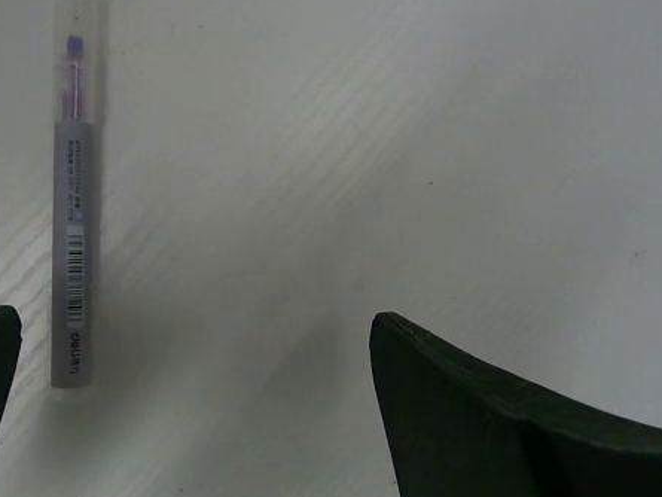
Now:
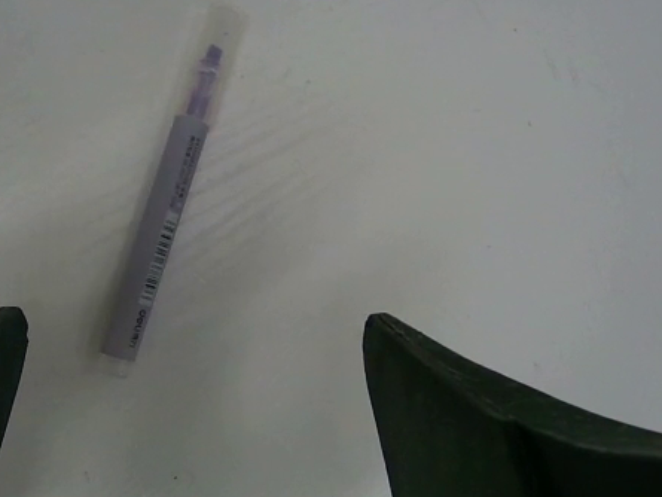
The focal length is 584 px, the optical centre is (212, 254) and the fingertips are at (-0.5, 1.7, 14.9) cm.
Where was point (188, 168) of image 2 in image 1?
[76, 175]
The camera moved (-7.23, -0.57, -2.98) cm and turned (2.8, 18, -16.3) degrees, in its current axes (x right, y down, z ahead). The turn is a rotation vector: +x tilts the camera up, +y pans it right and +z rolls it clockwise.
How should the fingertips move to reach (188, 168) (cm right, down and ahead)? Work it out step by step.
In image 1: (76, 175)
Lens distortion: small
Corrected for the turn = (76, 175) rotated by (-2.8, -18, 16.3) degrees = (-107, 128)
Shift in x = -107 − 188 = -295 px
Pixels from centre = -107 − 212 = -319 px
Depth = (focal length × move right − pixels from centre × move ahead) ÷ shift = (584 × (-7.23) − (-319) × (-2.98)) ÷ (-295) = (-4222.32 − 950.62) ÷ (-295) = -5172.94 ÷ (-295) = 17.5 cm
Right of the camera = (x − centre x) × depth ÷ focal length = (188 − 212) × 17.5 ÷ 584 = -0.7 cm
Down from the camera = (y − centre y) × depth ÷ focal length = (168 − 254) × 17.5 ÷ 584 = -2.6 cm
From the fingertips = (right, down, depth) − fingertips = (-0.7, -2.6, 17.5) − (-0.5, 1.7, 14.9) = (-0.2, -4.3, 2.6) cm
Between the fingers? no
